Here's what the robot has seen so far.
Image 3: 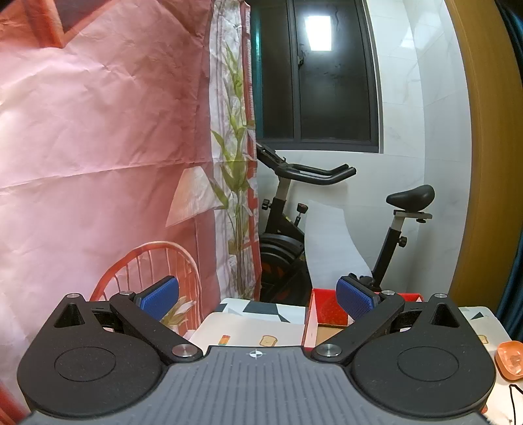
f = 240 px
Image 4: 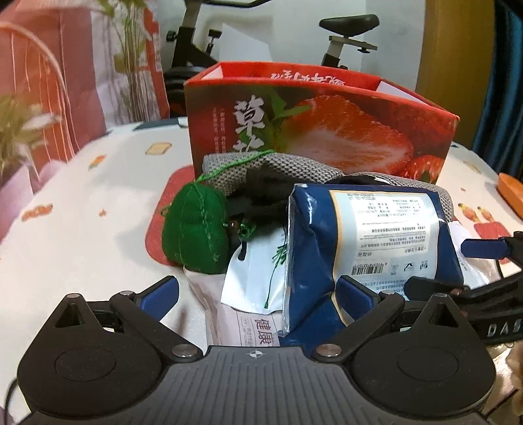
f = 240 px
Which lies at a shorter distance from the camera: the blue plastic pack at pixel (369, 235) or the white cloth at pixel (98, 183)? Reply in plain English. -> That would be the blue plastic pack.
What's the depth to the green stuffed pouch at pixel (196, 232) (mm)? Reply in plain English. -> 171mm or so.
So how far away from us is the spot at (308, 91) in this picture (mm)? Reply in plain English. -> Roughly 197mm from the viewpoint.
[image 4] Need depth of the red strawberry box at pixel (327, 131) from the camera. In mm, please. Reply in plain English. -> Around 221mm.
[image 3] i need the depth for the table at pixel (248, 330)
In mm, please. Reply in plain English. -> That's 635mm.
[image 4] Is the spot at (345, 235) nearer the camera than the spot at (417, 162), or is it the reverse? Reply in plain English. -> The spot at (345, 235), by the look of it.
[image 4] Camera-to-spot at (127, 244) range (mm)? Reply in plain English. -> Looks like 216mm.
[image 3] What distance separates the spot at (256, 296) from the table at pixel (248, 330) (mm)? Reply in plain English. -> ~470mm
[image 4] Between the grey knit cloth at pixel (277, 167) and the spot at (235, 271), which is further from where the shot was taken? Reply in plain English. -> My answer is the grey knit cloth at pixel (277, 167).
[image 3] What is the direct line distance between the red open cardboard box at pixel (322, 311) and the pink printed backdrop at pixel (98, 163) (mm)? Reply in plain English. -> About 615mm.
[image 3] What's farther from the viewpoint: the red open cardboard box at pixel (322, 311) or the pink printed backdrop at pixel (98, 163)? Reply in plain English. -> It would be the red open cardboard box.
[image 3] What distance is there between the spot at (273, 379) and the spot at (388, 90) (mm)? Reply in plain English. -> About 1509mm, straight-line.
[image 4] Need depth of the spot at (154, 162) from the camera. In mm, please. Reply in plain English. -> Somewhere near 340mm.
